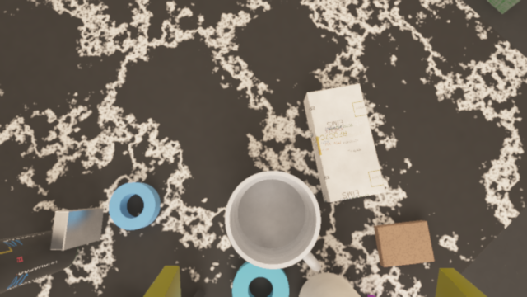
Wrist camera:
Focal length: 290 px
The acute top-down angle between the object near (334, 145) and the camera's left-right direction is 80 deg.
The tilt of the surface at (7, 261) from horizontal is 90 deg.
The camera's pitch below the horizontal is 81 deg.
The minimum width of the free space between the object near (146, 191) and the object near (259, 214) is 10.2 centimeters.
